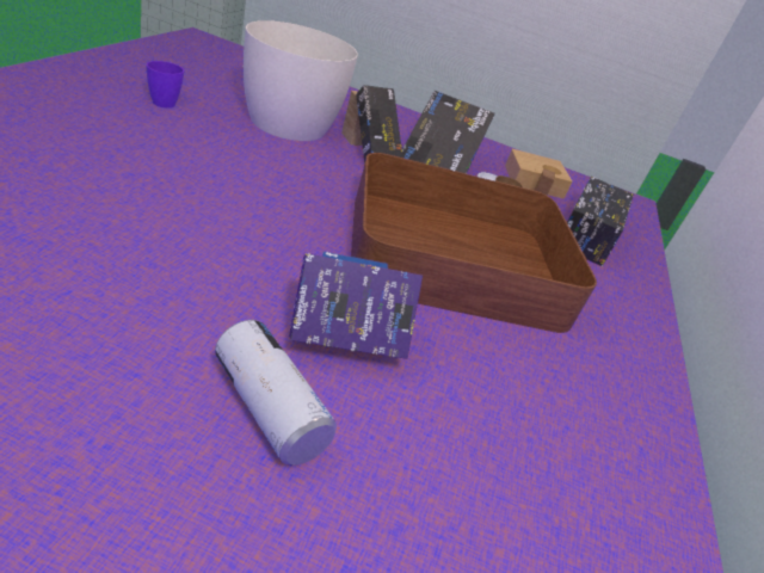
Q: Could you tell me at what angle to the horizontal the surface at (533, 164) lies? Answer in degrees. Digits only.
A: 0
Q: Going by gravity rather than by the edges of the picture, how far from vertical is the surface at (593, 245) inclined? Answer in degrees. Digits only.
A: 0
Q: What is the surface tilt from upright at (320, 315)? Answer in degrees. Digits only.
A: 36
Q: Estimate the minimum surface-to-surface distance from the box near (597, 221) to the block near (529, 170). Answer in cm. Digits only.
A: 3.5
